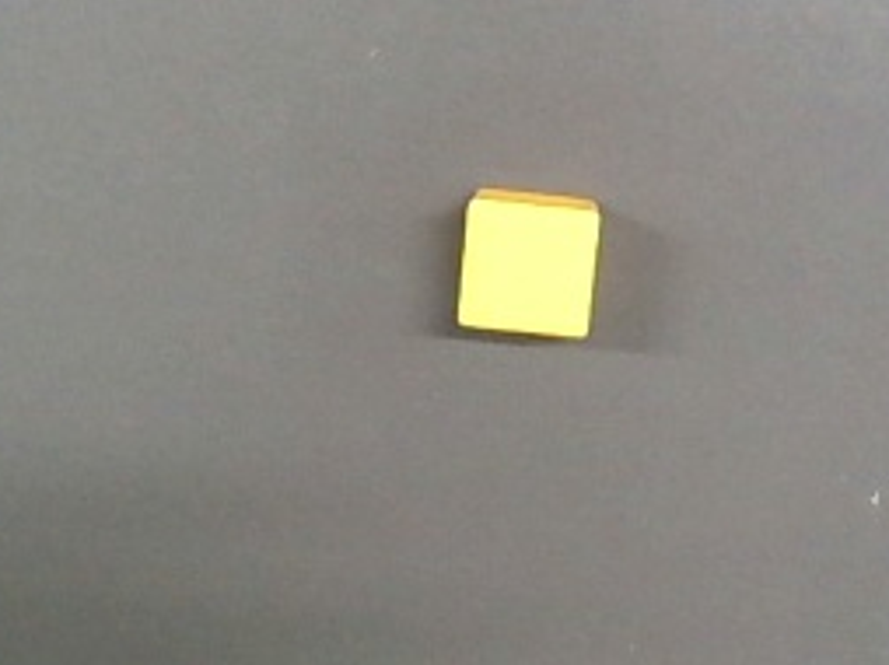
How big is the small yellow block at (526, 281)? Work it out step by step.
Real size ≈ 5.4 cm
Endpoints: (522, 335), (535, 195)
Size in pixels = √((535 - 522)² + (335 - 195)²) = 141 px
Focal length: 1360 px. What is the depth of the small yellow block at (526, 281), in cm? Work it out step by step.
Distance = focal length × real size / size in pixels = 1360 × 5.4 / 141 = 52.1 cm
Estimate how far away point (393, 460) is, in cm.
58.3
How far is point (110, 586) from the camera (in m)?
0.59
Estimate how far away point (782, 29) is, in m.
0.55
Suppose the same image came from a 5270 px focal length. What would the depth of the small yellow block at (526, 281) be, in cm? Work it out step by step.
Distance = focal length × real size / size in pixels = 5270 × 5.4 / 141 = 201.8 cm
